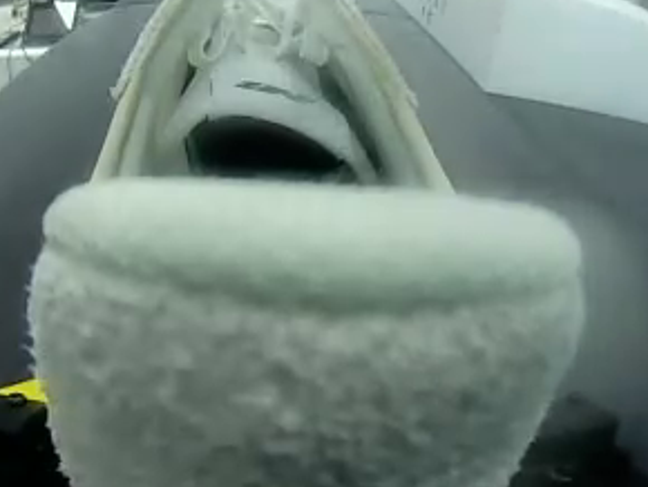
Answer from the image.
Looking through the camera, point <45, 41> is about sixty-two inches away.
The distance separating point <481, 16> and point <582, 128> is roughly five inches.
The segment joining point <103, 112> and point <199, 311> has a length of eleven inches.
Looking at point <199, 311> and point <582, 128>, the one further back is point <582, 128>.
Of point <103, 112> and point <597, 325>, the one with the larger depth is point <103, 112>.
